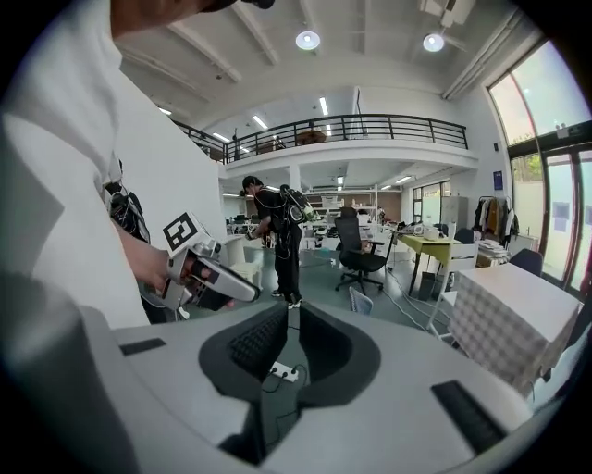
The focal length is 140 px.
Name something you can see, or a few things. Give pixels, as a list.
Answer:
- table (509,319)
- chair (361,301)

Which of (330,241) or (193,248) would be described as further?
(330,241)

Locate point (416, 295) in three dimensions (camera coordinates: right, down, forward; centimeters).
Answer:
(157.9, 79.3, 138.0)

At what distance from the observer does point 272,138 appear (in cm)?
395.9

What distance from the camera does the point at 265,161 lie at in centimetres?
361.9

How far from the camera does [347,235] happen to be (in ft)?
6.044

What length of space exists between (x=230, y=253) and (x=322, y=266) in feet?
5.725

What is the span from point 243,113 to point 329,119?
403.6 centimetres

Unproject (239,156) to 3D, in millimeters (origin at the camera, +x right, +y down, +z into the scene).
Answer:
(-1907, -2686, 4336)

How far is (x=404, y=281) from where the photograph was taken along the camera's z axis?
175.4cm

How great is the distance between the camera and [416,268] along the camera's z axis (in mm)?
1364

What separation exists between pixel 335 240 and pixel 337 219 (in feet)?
7.154

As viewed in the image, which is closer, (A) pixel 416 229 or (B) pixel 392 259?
(A) pixel 416 229

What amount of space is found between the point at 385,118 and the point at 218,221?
182.78 inches

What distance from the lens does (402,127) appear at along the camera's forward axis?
2544 mm

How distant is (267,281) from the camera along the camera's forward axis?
227.9cm

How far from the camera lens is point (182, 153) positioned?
1.447m

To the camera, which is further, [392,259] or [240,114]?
[240,114]
